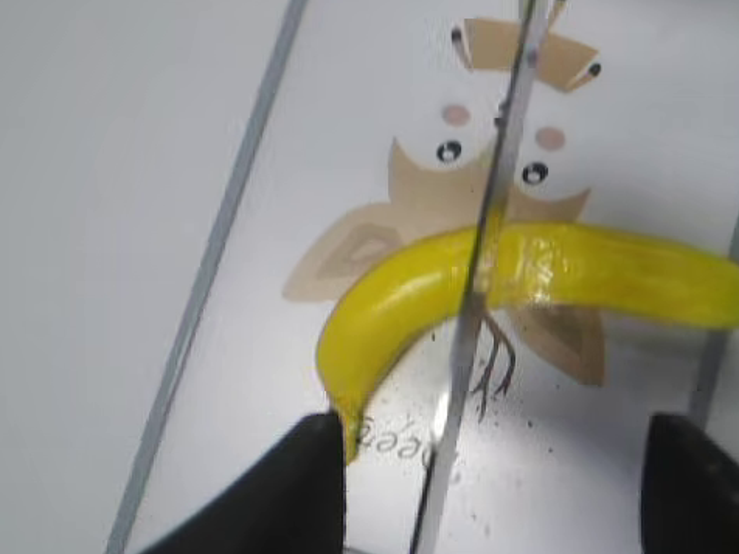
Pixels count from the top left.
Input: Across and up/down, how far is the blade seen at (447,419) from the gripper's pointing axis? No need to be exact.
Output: Left: 2 centimeters, down: 9 centimeters
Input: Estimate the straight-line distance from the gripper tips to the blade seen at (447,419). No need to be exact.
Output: About 19 centimeters
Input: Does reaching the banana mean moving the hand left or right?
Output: Right
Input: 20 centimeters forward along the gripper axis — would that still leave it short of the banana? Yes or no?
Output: No
